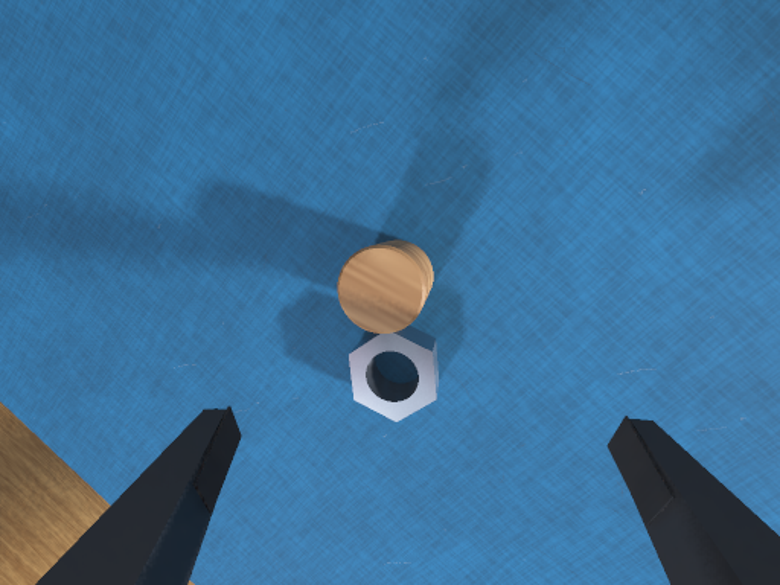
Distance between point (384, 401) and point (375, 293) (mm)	58 mm
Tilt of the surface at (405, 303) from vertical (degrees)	90 deg
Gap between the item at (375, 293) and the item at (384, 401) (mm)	4 mm
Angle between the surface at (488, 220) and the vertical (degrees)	90 deg
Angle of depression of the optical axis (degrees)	75 deg
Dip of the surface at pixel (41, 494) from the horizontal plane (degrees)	90 deg
